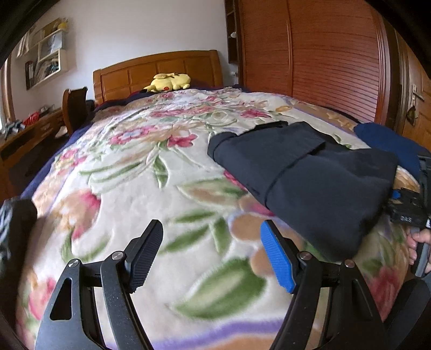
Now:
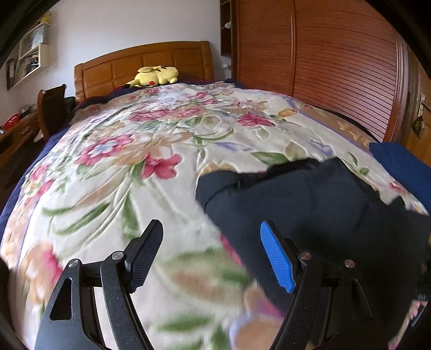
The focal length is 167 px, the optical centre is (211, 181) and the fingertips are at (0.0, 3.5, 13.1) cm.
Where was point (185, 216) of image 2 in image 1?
[199, 164]
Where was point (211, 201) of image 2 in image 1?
[217, 148]
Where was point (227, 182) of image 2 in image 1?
[227, 135]
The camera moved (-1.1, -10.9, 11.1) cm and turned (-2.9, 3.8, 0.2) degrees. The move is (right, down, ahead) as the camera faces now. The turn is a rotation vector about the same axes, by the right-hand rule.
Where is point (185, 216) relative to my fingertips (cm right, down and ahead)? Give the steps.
Match in image 1: (199, 164)
Lens distortion: small
Corrected for the turn = (199, 164) rotated by (2.9, -3.8, -0.2) degrees = (188, 155)
Disparity in y = 155 - 216 = -61 px
Pixels from centre = 155 - 181 = -26 px
Depth = (focal length * move down - pixels from centre * move ahead) / disparity = (167 * (-10.9) - (-26) * 11.1) / (-61) = (-1820.3 - (-288.6)) / (-61) = -1531.7 / (-61) = 25.1 cm
Right of the camera ~ -4.1 cm
Down from the camera ~ 5.4 cm
Offset = (right, down, depth) - fingertips = (-4.1, 5.4, 25.1) - (0.0, 3.5, 13.1) = (-4.1, 1.9, 12.0) cm
Between the fingers? no
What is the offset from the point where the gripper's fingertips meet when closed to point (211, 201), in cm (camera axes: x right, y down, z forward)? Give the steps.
Match in image 1: (217, 148)
Lens distortion: small
Corrected for the turn = (217, 148) rotated by (2.9, -3.8, -0.2) degrees = (206, 139)
Disparity in y = 139 - 201 = -62 px
Pixels from centre = 139 - 181 = -42 px
Depth = (focal length * move down - pixels from centre * move ahead) / disparity = (167 * (-10.9) - (-42) * 11.1) / (-62) = (-1820.3 - (-466.2)) / (-62) = -1354.1 / (-62) = 21.8 cm
Right of the camera = (x - centre x) * depth / focal length = (211 - 211) * 21.8 / 167 = 0.0 cm
Down from the camera = (y - centre y) * depth / focal length = (201 - 181) * 21.8 / 167 = 2.6 cm
Offset = (right, down, depth) - fingertips = (0.0, 2.6, 21.8) - (0.0, 3.5, 13.1) = (0.0, -0.9, 8.7) cm
Between the fingers? no
